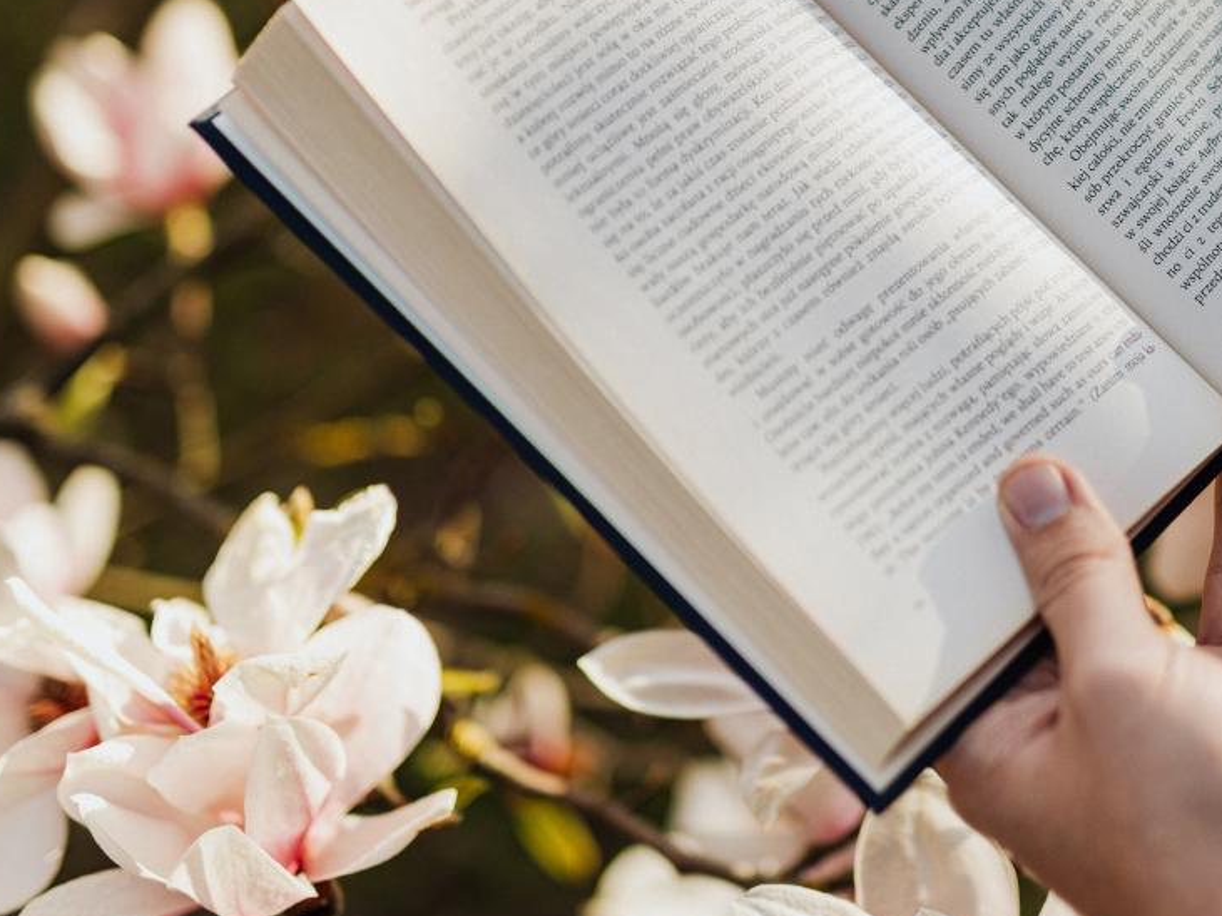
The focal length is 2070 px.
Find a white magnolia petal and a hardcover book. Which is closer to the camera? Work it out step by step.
White magnolia petal: at (376, 692), depth ≈ 44.9 cm
Hardcover book: at (903, 102), depth ≈ 49.7 cm
Comparison: 44.9 < 49.7
Closer to the camera: white magnolia petal
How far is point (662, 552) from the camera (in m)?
0.46
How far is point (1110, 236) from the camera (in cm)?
49.6
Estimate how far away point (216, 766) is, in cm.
43.5
